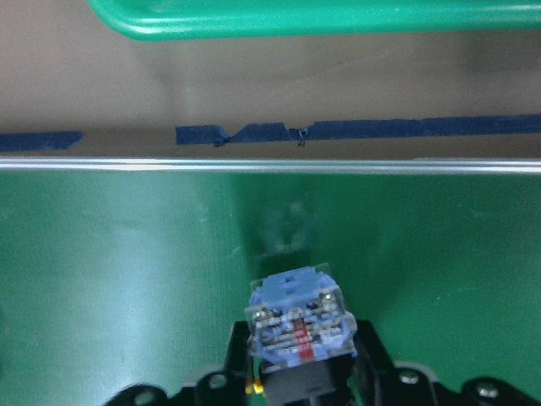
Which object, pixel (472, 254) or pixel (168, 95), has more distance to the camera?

pixel (168, 95)

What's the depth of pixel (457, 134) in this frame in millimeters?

213 mm

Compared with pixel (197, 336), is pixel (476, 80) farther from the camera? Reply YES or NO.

YES

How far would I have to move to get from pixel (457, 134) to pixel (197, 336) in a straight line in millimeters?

169 mm

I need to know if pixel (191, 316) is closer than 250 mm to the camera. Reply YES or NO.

YES

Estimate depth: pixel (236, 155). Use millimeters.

218 mm

